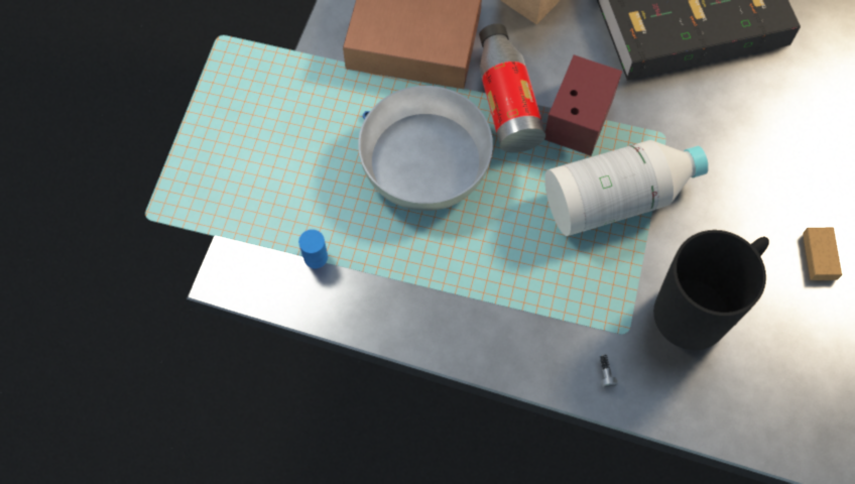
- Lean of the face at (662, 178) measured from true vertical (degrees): 56
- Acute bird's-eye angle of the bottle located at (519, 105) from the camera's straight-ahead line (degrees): 12
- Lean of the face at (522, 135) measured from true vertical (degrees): 0
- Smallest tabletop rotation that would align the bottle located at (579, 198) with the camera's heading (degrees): 72
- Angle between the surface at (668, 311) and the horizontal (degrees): 88
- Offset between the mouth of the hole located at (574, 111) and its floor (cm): 0.9
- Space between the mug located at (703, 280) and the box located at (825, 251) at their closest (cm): 6.8
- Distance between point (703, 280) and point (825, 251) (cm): 12.6
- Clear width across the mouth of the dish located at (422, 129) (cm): 13.1
